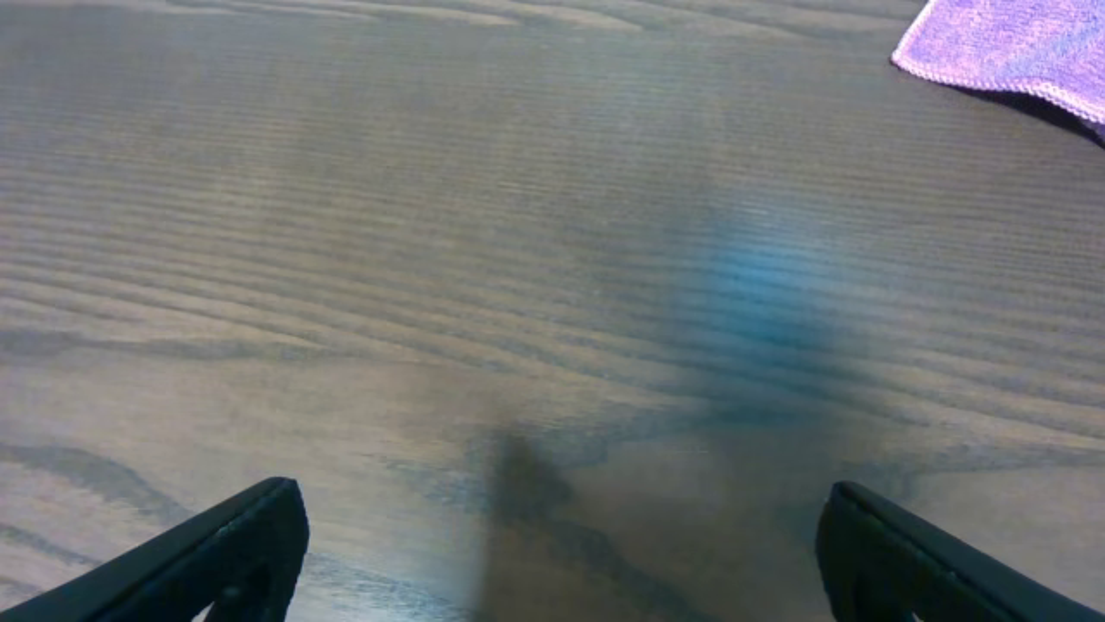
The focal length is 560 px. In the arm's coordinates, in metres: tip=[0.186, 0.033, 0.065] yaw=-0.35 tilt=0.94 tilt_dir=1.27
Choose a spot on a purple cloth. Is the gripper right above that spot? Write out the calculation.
Purple cloth: pixel (1014, 45)
Going straight down, the gripper lands at: (572, 551)
Gap right in the picture ≈ 0.193 m
Gap up in the picture ≈ 0.199 m
Picture right, in the arm's axes = (cos(yaw), sin(yaw)) = (cos(-0.35), sin(-0.35)) = (0.939, -0.343)
Picture up, in the arm's axes = (-sin(yaw), cos(yaw)) = (0.343, 0.939)
Move = gap right · picture right + gap up · picture up = 0.193 · (0.939, -0.343) + 0.199 · (0.343, 0.939) = (0.249, 0.121) m
Target = tip + move = (0.186, 0.033) + (0.249, 0.121) = (0.435, 0.154) m
Length of the move = √(0.249² + 0.121²) = 0.277 m
Lined up (within 0.02 m)? 0.277 ≥ 0.02, so no
